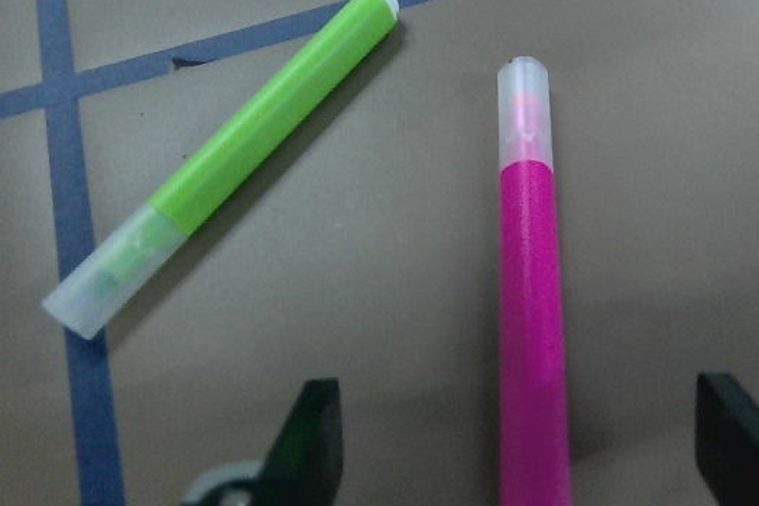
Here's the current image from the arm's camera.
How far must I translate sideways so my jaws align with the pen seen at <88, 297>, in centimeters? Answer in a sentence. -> To line the gripper up with the pen seen at <88, 297>, it needs to move 10.8 centimeters left.
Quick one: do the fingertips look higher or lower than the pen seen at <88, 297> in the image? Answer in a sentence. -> In the image, the fingertips appear lower than the pen seen at <88, 297>.
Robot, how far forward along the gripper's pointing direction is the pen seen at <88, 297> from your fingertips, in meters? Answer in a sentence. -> Along the gripper's pointing direction, the pen seen at <88, 297> lies ahead of the fingertips by 0.013 meters.
